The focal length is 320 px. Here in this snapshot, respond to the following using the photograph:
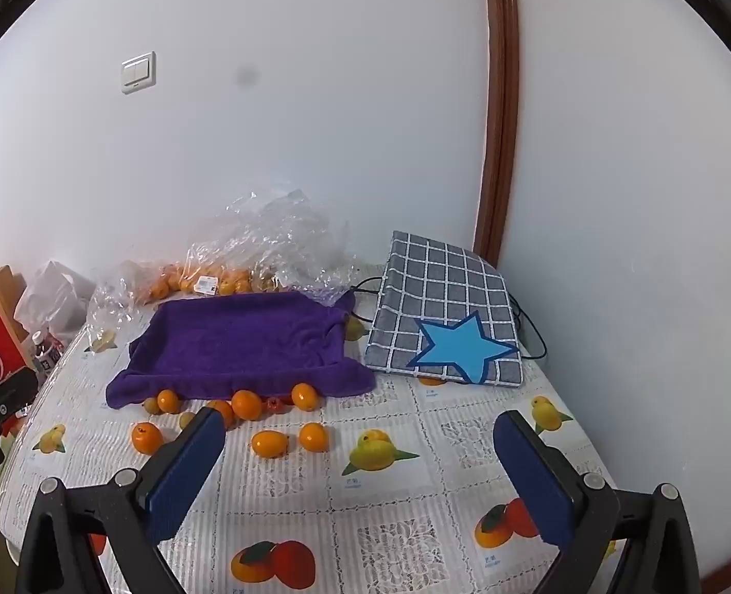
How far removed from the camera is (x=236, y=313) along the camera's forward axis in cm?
54.9

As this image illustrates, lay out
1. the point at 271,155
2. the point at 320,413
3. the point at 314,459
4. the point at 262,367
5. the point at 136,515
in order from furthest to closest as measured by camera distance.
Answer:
the point at 271,155
the point at 262,367
the point at 320,413
the point at 314,459
the point at 136,515

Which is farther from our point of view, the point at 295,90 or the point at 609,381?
the point at 295,90

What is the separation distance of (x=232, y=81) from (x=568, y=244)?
0.734m

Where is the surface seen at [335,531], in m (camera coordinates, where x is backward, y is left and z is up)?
(-0.249, 0.028, -0.229)

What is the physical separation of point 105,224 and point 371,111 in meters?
0.700

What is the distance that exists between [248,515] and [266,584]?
0.264ft

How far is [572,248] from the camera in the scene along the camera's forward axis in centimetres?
48.6

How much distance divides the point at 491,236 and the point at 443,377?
45.1 cm

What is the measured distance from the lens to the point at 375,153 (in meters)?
0.648

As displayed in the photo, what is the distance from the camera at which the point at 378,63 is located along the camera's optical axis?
1.776 feet

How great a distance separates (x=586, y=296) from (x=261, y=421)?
0.549 meters

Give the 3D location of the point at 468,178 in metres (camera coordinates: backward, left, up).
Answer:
(-0.702, -0.247, 0.288)

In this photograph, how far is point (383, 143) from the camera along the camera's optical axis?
25.12 inches

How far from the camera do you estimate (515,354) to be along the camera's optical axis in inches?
17.32

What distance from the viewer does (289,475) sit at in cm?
30.1

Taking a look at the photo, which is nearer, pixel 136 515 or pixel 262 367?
pixel 136 515

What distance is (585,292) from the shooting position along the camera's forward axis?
0.458 m

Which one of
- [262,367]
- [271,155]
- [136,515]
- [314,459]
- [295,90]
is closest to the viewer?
[136,515]

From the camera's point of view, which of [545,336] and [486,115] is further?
[486,115]

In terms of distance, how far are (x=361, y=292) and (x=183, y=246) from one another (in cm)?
44.5

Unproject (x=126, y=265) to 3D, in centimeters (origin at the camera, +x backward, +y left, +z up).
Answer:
(-54.0, 51.1, 7.7)

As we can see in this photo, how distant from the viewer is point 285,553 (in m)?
0.223
